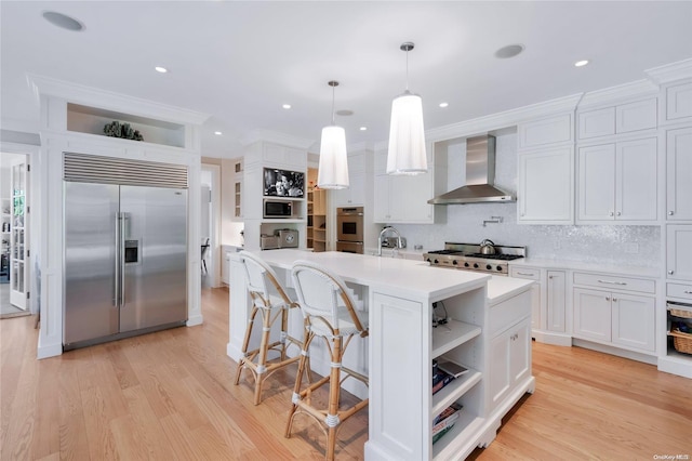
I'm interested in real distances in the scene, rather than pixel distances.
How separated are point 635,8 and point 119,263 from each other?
4897 mm

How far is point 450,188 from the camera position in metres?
4.88

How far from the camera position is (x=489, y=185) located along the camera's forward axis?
4.17m

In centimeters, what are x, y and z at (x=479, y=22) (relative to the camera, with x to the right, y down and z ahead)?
(89, -138, 211)

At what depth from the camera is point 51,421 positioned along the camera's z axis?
6.93 feet

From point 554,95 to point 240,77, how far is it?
3.21 meters

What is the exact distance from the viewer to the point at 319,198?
6.49 meters

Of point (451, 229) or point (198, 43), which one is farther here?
point (451, 229)

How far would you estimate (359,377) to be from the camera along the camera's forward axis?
2080 mm

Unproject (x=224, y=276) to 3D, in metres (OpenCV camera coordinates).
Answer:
(-2.46, 0.93, 6.42)

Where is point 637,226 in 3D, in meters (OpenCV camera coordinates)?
(3.06, -0.04, 3.34)

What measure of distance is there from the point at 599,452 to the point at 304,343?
1831mm

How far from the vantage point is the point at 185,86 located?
3.12 m

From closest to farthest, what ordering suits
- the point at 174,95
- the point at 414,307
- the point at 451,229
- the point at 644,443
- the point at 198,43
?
1. the point at 414,307
2. the point at 644,443
3. the point at 198,43
4. the point at 174,95
5. the point at 451,229

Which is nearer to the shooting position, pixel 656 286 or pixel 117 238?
pixel 656 286

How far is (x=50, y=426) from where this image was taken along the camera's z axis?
206cm

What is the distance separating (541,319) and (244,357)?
3.13m

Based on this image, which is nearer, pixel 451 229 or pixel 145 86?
pixel 145 86

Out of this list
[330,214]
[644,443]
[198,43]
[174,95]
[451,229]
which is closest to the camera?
[644,443]

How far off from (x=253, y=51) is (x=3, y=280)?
777 cm

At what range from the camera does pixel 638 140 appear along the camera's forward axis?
3.09 m

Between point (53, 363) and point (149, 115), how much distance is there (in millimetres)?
2711

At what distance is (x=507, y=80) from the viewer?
2996 millimetres
